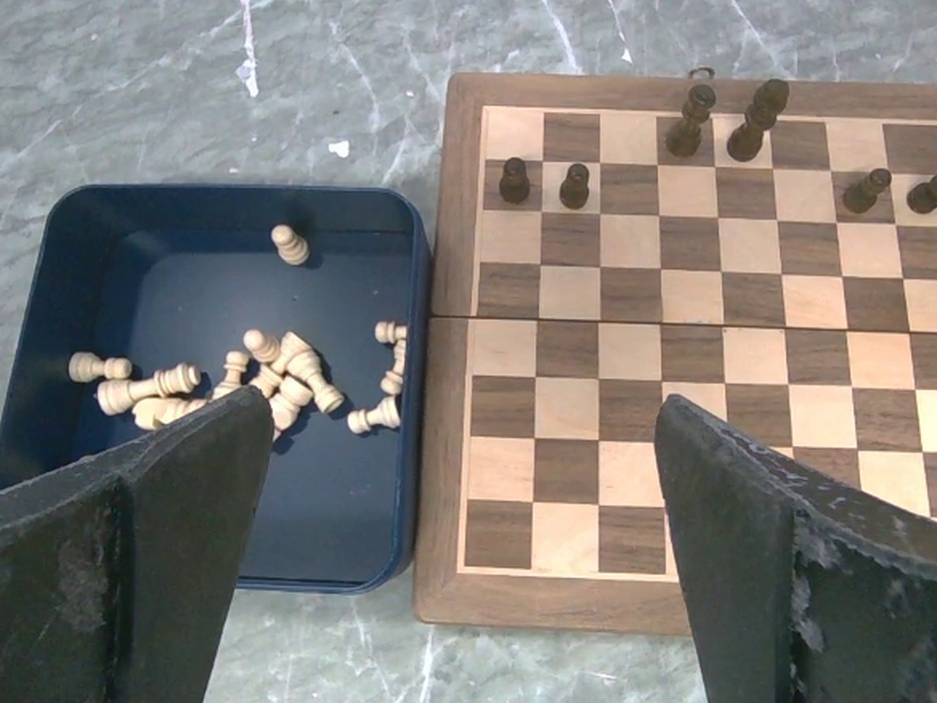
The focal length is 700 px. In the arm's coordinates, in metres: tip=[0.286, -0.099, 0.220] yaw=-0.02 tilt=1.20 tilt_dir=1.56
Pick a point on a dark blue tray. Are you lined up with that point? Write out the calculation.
Dark blue tray: at (84, 238)
Spot straight below the gripper: (481, 481)
Error right in the picture ~ -0.208 m
Error up in the picture ~ 0.120 m
Picture right, in the arm's axes = (cos(yaw), sin(yaw)) = (cos(-0.02), sin(-0.02)) = (1.000, -0.020)
Picture up, in the arm's axes = (-sin(yaw), cos(yaw)) = (0.020, 1.000)
Move = error right * picture right + error up * picture up = -0.208 * (1.000, -0.020) + 0.120 * (0.020, 1.000) = (-0.206, 0.124) m
Goal = tip + move = (0.286, -0.099) + (-0.206, 0.124) = (0.080, 0.025) m
Distance to move = sqrt((-0.206)**2 + 0.124**2) = 0.240 m
Lined up (within 0.02 m)? 0.240 >= 0.02, so no
